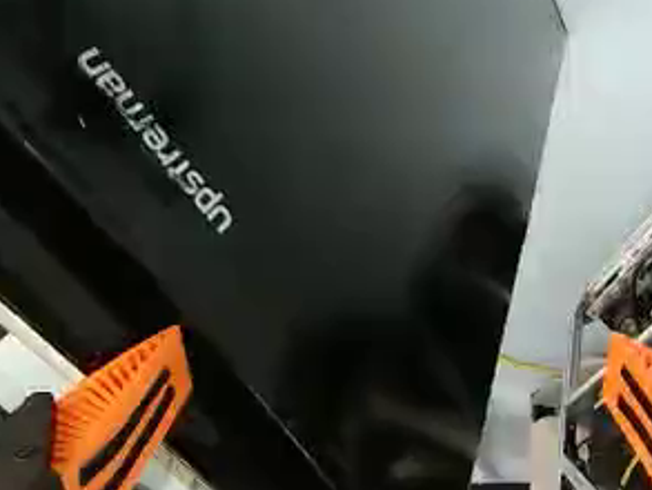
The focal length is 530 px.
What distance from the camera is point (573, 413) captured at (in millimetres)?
784

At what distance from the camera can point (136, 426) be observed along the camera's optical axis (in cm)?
15.9

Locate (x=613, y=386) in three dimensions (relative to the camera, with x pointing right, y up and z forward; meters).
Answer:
(0.094, -0.046, 0.166)

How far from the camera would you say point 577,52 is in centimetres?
77.3

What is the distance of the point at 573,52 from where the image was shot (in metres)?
0.774

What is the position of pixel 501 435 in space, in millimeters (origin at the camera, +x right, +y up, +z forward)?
(490, -528, 1448)

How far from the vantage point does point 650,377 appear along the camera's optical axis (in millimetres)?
143

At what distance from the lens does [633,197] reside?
2.875 ft

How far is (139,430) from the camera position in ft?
0.527

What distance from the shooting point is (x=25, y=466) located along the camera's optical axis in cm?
12.9

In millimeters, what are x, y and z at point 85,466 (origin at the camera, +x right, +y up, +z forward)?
(-55, -51, 133)

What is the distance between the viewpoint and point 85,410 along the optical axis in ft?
0.474
